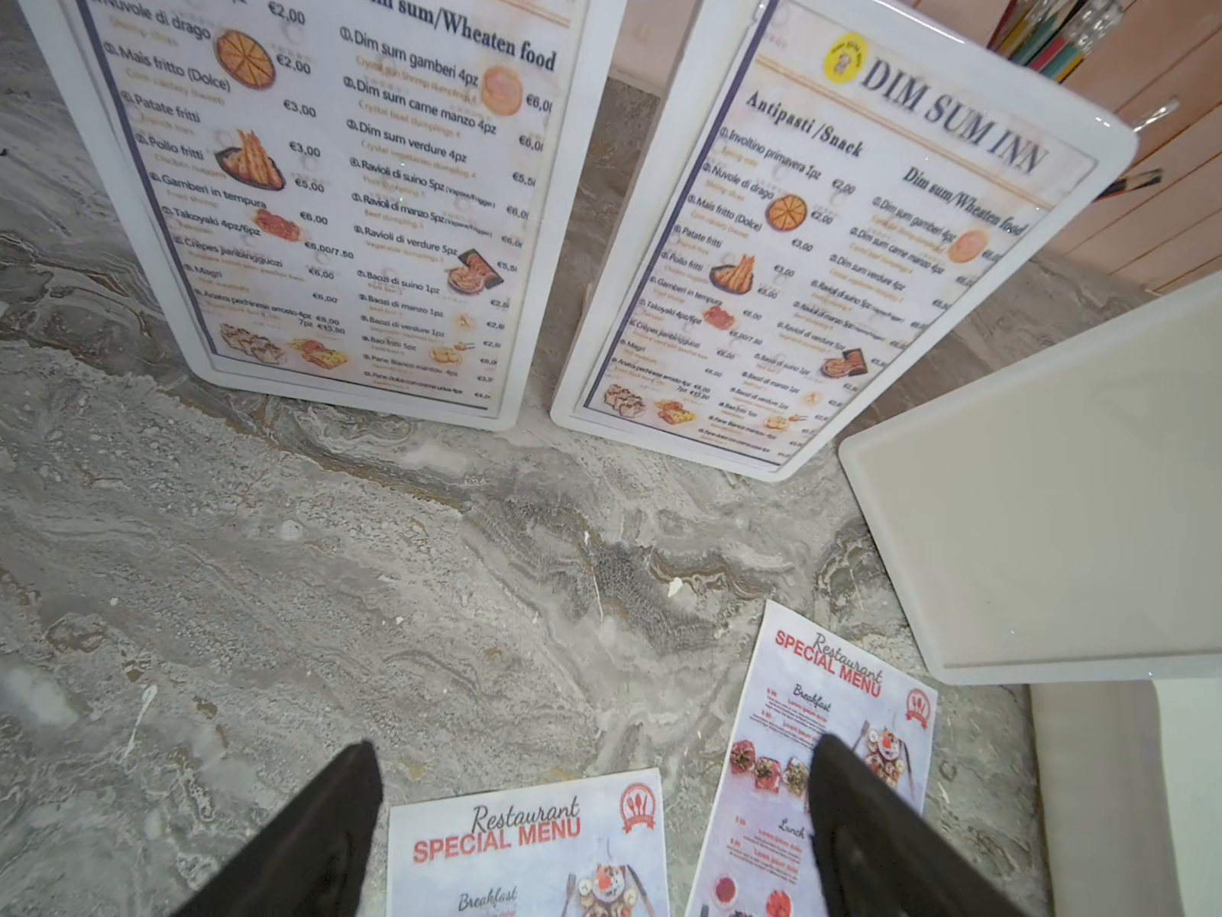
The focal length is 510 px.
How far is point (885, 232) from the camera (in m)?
0.21
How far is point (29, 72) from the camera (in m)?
0.29
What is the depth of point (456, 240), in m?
0.21
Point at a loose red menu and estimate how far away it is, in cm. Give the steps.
Pixel: (530, 842)
Edge pixels: (389, 842), (664, 842)
Apparent span = 664 - 389 = 275 px
Actual span: about 13.9 cm
Depth = focal length * actual span / apparent span = 510 * 13.9 / 275 = 25.8 cm
